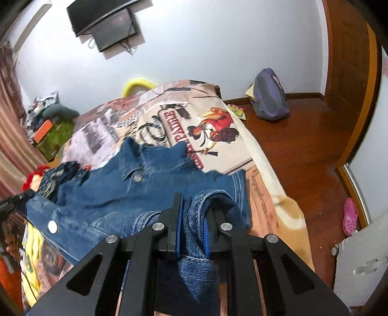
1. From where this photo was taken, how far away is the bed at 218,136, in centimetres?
42.4 centimetres
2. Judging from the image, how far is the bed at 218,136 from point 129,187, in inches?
10.9 inches
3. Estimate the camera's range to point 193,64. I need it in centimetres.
110.4 centimetres
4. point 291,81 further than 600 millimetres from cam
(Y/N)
Y
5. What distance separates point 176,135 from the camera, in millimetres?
457 millimetres
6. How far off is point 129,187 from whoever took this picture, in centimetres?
30.1 centimetres
